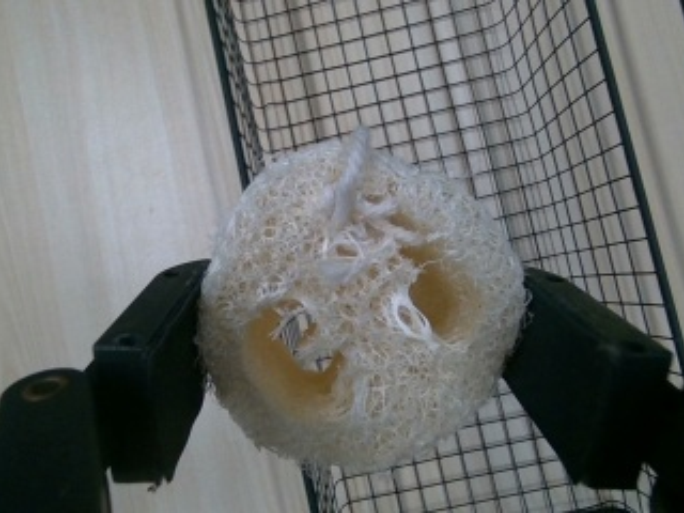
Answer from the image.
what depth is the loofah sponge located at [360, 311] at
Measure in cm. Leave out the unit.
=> 7.0
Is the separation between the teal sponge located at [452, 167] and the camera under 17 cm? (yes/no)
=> teal sponge not found
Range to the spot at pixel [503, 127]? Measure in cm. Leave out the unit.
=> 26.0
